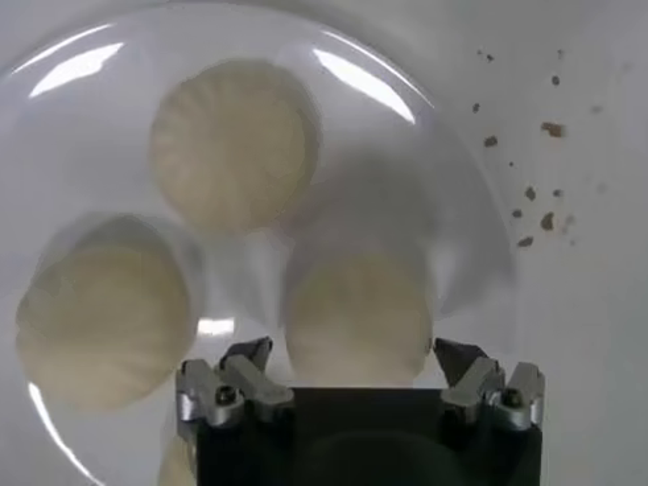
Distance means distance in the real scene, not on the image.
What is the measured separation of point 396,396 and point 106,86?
0.645 ft

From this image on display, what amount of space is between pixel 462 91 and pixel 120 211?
19.9cm

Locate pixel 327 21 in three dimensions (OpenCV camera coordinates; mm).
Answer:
(2, -122, 239)

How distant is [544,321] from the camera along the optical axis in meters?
0.25

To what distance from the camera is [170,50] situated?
0.21 meters

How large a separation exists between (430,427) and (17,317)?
206 mm

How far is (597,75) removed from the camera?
25.3 centimetres

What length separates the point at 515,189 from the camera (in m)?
0.25

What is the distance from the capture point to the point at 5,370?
0.23 m

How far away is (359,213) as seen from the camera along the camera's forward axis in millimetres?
240

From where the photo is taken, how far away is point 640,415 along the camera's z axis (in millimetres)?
262

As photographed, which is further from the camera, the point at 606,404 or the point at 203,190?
the point at 606,404

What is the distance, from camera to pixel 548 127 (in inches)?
9.91

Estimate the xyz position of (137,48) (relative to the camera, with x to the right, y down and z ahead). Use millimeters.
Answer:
(-90, -94, 210)

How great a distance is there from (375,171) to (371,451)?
149 mm

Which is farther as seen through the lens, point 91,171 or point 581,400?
point 581,400

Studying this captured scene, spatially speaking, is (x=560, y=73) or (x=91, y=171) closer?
(x=91, y=171)

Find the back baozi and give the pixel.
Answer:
(359, 317)
